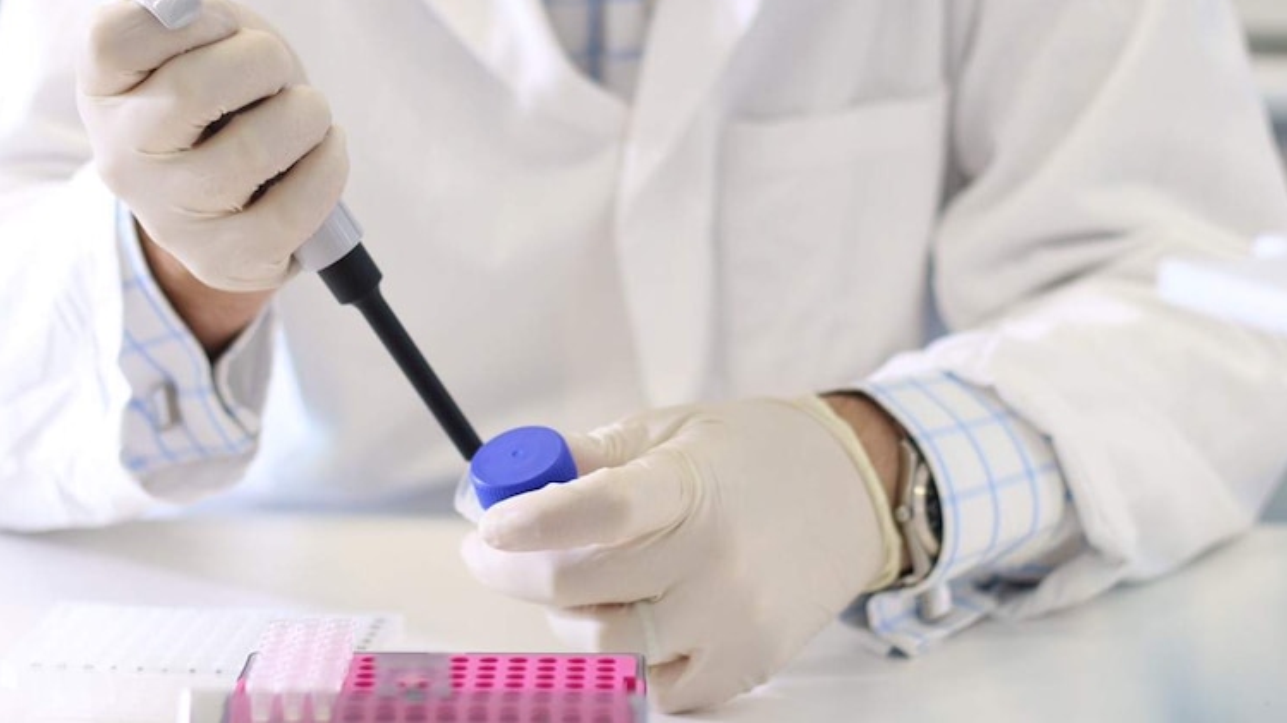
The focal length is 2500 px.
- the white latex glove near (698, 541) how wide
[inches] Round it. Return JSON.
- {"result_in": 4}
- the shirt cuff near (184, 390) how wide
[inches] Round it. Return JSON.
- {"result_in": 2}
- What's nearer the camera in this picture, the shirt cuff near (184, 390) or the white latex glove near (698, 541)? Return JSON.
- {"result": "white latex glove"}
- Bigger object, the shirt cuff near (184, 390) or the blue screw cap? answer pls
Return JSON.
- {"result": "shirt cuff"}
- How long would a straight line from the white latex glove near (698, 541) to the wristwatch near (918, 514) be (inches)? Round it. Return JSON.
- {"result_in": 4}
